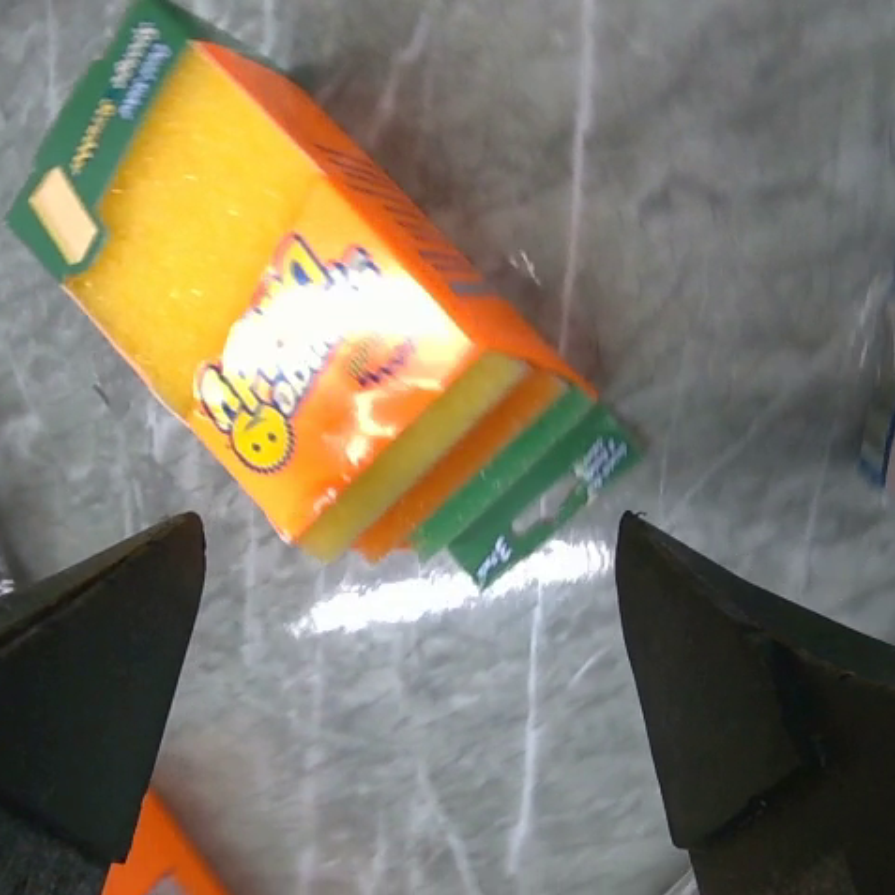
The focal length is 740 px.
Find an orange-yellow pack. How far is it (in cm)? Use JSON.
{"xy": [288, 301], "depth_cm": 16.9}
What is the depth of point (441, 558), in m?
0.242
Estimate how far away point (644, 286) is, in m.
0.207
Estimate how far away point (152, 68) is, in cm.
16.8
